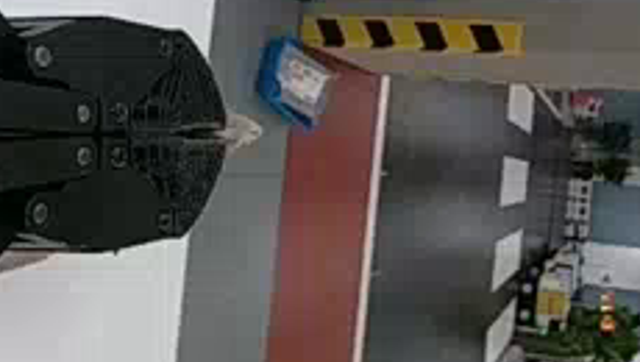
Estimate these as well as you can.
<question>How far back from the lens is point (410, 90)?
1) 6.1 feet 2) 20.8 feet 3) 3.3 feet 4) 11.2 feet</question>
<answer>4</answer>
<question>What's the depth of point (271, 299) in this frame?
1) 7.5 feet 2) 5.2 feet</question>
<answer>1</answer>
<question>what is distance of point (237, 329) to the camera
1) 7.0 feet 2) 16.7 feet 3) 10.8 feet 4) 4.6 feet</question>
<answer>1</answer>
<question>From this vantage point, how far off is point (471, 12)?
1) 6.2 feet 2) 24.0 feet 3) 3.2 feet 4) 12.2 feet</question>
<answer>1</answer>
